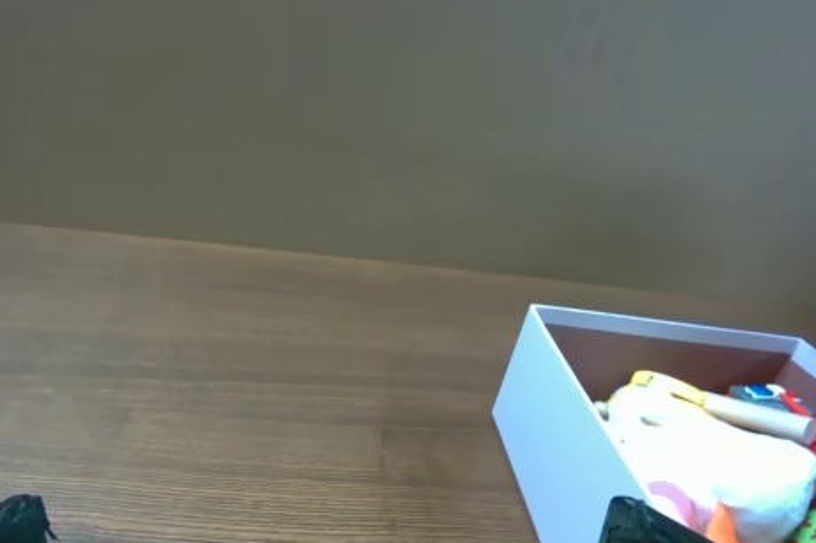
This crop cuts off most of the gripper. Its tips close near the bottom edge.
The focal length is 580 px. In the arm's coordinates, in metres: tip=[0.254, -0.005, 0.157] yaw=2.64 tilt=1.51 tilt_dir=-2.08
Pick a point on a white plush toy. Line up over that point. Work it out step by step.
White plush toy: at (706, 464)
Spot straight below the gripper: below the image
Error right in the image ≈ 0.212 m
Error up in the image ≈ 0.154 m
Image right, in the arm's axes = (cos(yaw), sin(yaw)) = (cos(2.64), sin(2.64)) = (-0.877, 0.481)
Image up, in the arm's axes = (-sin(yaw), cos(yaw)) = (-0.481, -0.877)
Move = error right · image right + error up · image up = 0.212 · (-0.877, 0.481) + 0.154 · (-0.481, -0.877) = (-0.260, -0.033) m
New position = tip + move = (0.254, -0.005) + (-0.260, -0.033) = (-0.006, -0.038) m
Length of the move = √((-0.260)² + (-0.033)²) = 0.262 m
Lined up already (within 0.02 m)? 0.262 ≥ 0.02, so no
